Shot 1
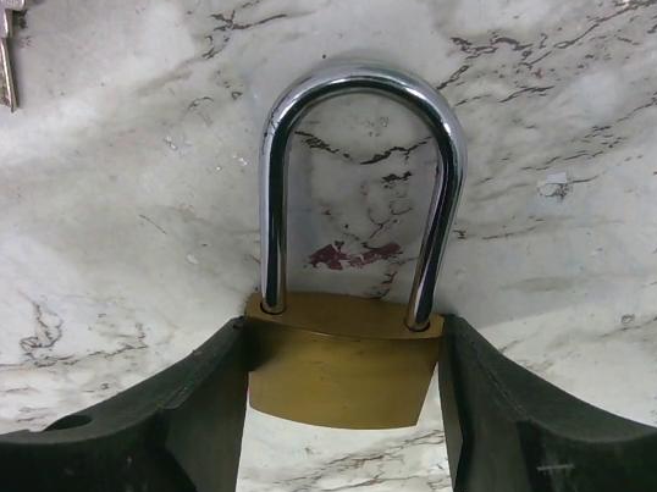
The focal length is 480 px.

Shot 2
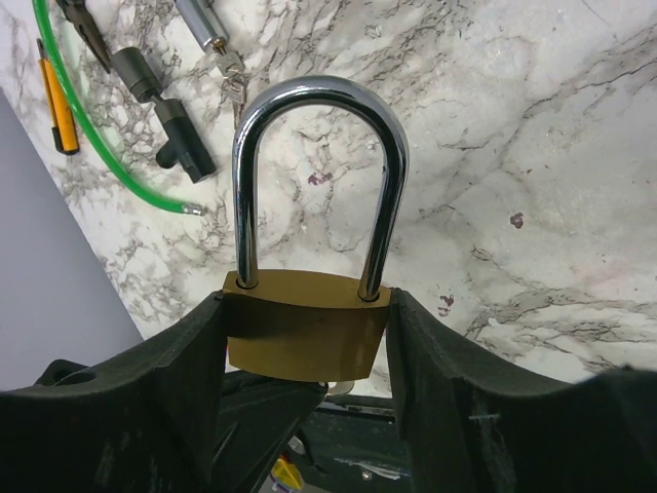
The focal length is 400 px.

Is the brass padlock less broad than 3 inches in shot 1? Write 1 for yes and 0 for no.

1

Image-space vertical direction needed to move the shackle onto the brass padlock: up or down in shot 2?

Down

